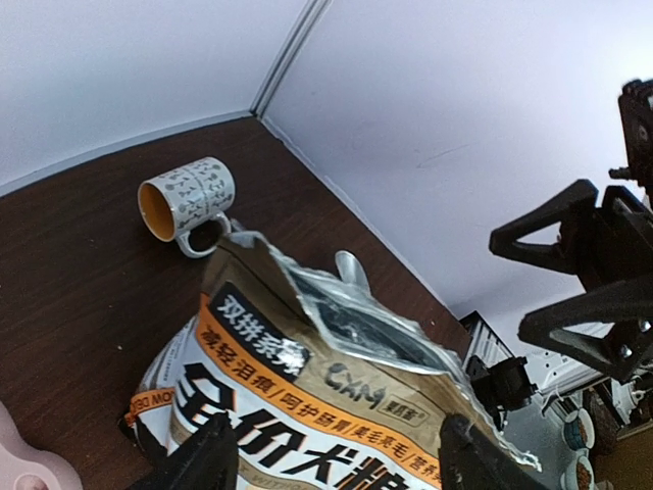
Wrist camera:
**So which is further, pixel 106,320 or pixel 534,386?**
pixel 534,386

**How much distance separates the camera from pixel 236,297? [cm]**
approx. 16.5 centimeters

**Range to pixel 106,266? [cm]**
approx. 37.5 centimeters

**Which is the far one, pixel 490,347 or pixel 302,264?**
pixel 490,347

**What's the camera's distance to pixel 257,402? [cm]**
approx. 17.3 centimeters

